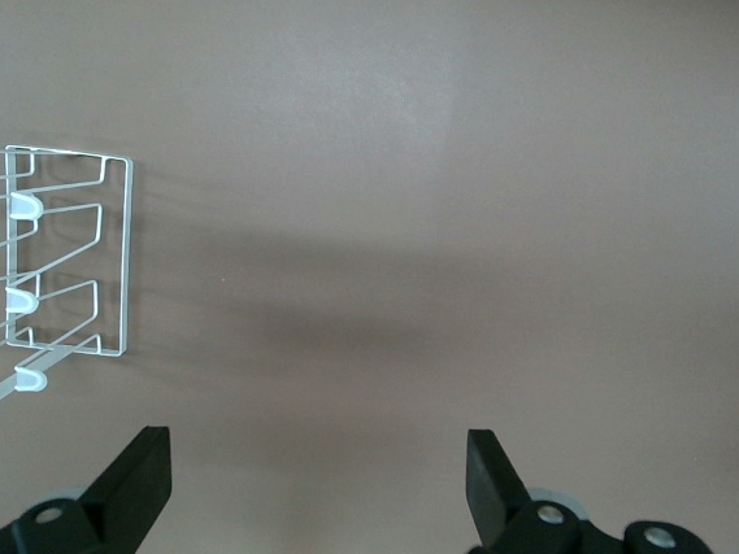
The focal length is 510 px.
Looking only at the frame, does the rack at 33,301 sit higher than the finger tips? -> Yes.
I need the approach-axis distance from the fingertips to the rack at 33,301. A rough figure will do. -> 25 centimetres.
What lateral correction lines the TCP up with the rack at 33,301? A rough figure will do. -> Left 26 centimetres.
